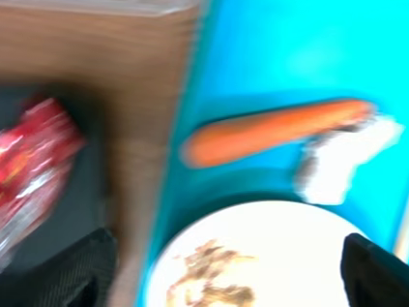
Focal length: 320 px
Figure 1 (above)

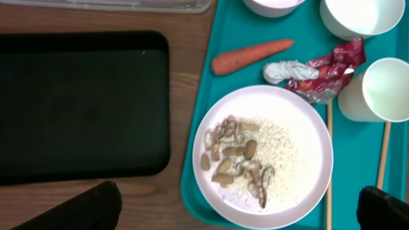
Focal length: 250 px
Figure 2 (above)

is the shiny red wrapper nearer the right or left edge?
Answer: right
